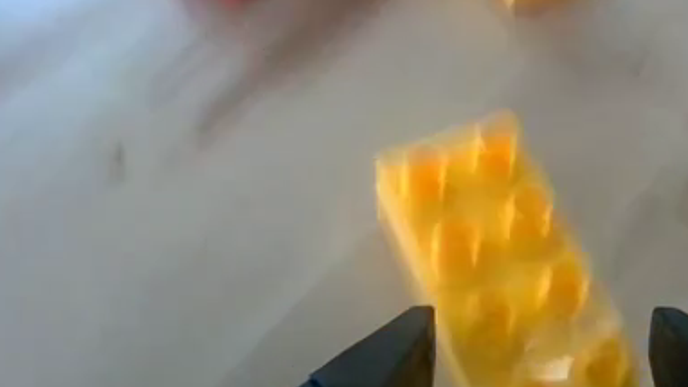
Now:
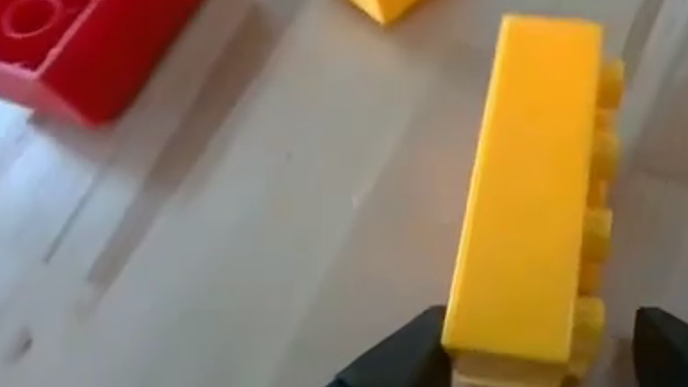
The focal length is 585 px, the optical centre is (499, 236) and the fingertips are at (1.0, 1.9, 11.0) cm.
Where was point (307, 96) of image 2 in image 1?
[422, 38]
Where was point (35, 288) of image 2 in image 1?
[142, 114]
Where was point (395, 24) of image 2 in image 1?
[519, 8]
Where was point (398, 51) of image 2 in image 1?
[508, 32]
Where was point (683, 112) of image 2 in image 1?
out of view
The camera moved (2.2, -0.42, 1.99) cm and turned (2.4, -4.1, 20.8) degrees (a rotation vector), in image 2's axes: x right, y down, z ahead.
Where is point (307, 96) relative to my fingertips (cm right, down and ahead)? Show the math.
In image 1: (422, 38)
Lens distortion: small
Corrected for the turn = (422, 38) rotated by (-2.4, 4.1, -20.8) degrees = (405, 98)
Parallax in x = 405 - 307 = 98 px
Pixels from centre = 405 - 499 = -94 px
Depth = (focal length · move right - pixels from centre · move ahead) / parallax = (585 · 2.2 - (-94) · 1.99) / 98 = (1287 - (-187.06)) / 98 = 1474.06 / 98 = 15.0 cm
Right of the camera = (x - centre x) · depth / focal length = (307 - 499) · 15.0 / 585 = -4.9 cm
Down from the camera = (y - centre y) · depth / focal length = (96 - 236) · 15.0 / 585 = -3.6 cm
From the fingertips = (right, down, depth) - fingertips = (-4.9, -3.6, 15.0) - (1.0, 1.9, 11.0) = (-5.9, -5.5, 4.0) cm
Between the fingers? no
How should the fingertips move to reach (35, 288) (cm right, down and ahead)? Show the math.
In image 1: (142, 114)
Lens distortion: small
Corrected for the turn = (142, 114) rotated by (-2.4, 4.1, -20.8) degrees = (183, 264)
Parallax in x = 183 - 35 = 148 px
Pixels from centre = 183 - 499 = -316 px
Depth = (focal length · move right - pixels from centre · move ahead) / parallax = (585 · 2.2 - (-316) · 1.99) / 148 = (1287 - (-628.84)) / 148 = 1915.84 / 148 = 12.9 cm
Right of the camera ≈ -10.4 cm
Down from the camera ≈ 1.2 cm
From the fingertips = (right, down, depth) - fingertips = (-10.4, 1.2, 12.9) - (1.0, 1.9, 11.0) = (-11.4, -0.7, 1.9) cm
Between the fingers? no
